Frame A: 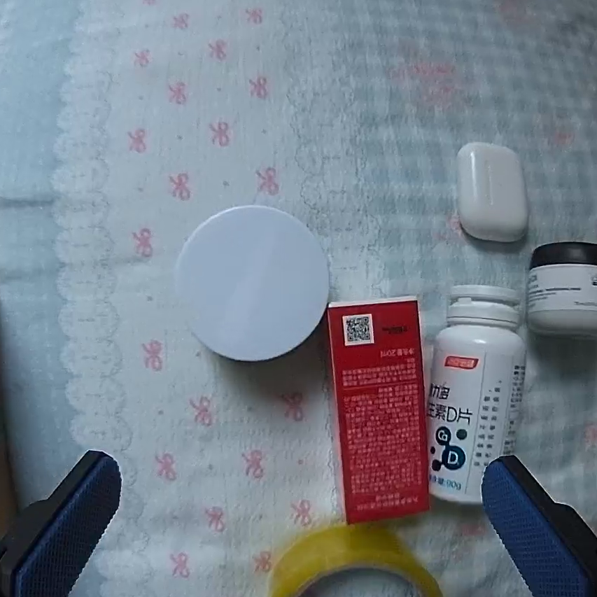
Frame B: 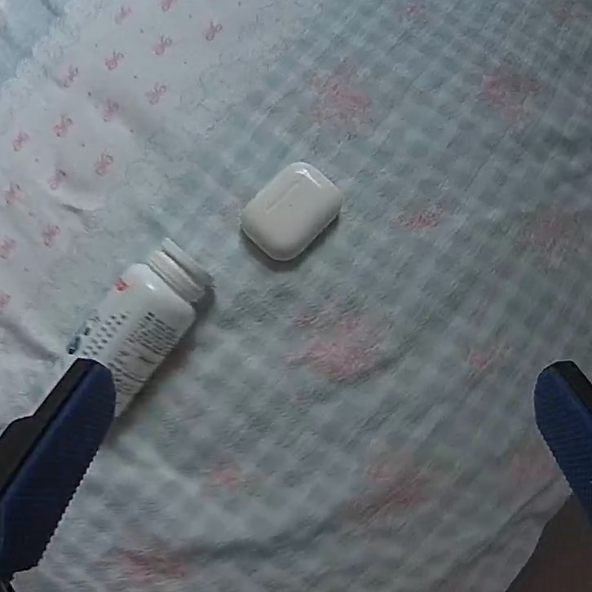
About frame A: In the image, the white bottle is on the right.
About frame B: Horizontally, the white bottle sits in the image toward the left.
